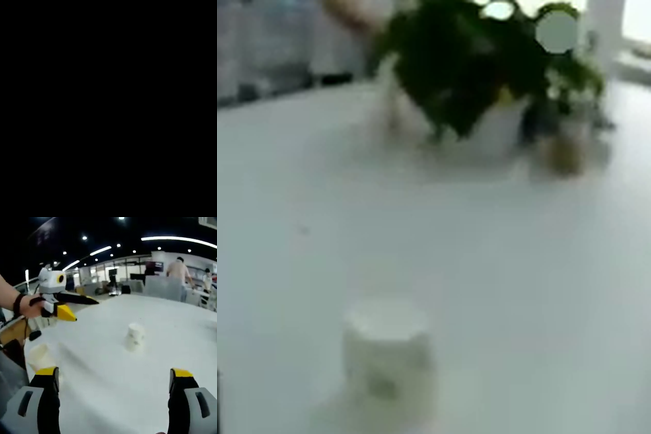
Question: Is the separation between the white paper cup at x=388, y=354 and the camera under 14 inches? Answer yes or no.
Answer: yes

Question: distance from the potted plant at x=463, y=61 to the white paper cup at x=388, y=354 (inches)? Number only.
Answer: 19

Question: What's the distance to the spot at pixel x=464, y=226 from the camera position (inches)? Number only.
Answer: 21

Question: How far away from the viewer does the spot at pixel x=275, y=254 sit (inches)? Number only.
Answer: 18

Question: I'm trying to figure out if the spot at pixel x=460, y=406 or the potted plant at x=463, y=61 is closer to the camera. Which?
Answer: spot at pixel x=460, y=406

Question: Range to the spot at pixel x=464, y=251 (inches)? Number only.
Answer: 19

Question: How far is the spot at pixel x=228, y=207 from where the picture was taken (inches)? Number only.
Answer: 21

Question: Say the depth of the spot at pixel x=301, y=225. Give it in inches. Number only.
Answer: 20

